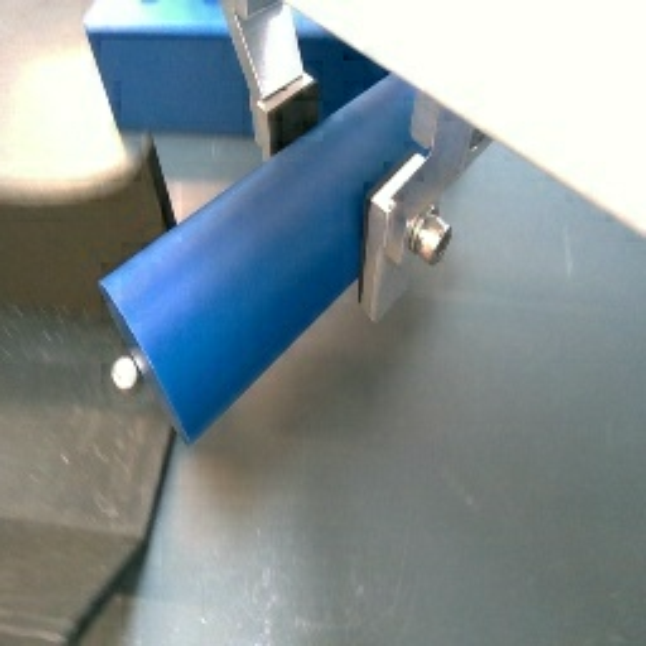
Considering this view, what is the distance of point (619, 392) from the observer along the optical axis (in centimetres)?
16.9

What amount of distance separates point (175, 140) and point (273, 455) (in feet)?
0.569

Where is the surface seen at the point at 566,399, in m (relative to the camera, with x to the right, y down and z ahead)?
(0.108, 0.025, 0.168)

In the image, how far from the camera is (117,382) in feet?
0.515

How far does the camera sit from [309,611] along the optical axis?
0.132 m

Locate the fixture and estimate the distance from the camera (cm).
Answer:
(66, 278), 16.6 cm

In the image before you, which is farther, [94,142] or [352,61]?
[94,142]

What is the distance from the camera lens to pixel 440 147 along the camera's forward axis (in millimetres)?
100

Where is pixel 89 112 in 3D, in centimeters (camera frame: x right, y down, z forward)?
(-15.3, -10.7, 26.4)

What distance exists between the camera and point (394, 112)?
0.131 metres

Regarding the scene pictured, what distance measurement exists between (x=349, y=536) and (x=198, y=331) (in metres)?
0.085

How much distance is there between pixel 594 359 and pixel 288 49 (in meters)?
0.164

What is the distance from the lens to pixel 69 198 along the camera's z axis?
0.453 ft

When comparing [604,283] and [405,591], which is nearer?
[405,591]

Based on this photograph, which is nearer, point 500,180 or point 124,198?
point 124,198

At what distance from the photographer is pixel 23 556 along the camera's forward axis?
122mm

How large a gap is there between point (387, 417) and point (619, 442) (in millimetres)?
94

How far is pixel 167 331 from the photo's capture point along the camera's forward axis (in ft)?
0.297
